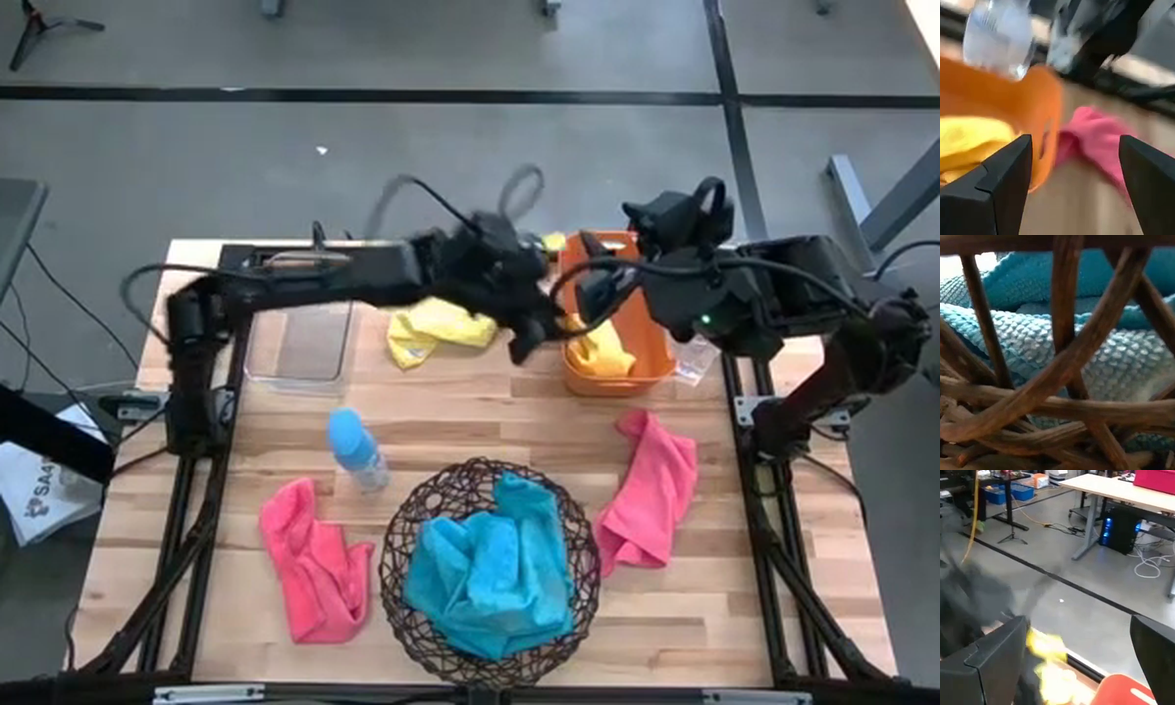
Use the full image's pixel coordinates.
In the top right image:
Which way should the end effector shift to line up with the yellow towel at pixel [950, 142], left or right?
Left!
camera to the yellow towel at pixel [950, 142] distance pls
Close to 25.7 cm.
